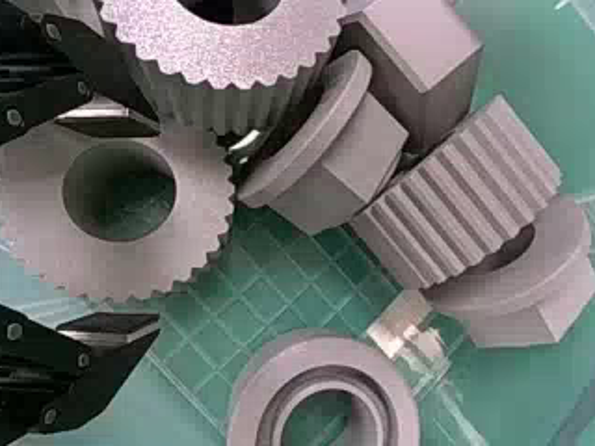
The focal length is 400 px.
Input: Let me know the depth of point x=302, y=262. [centimetres] A rough figure will do.
Output: 26
Input: What depth does the camera see point x=328, y=294 at? [centimetres] A rough figure will do.
Output: 26
Input: Tell me if point x=132, y=259 is farther away than point x=268, y=264. (Y/N)
Output: N
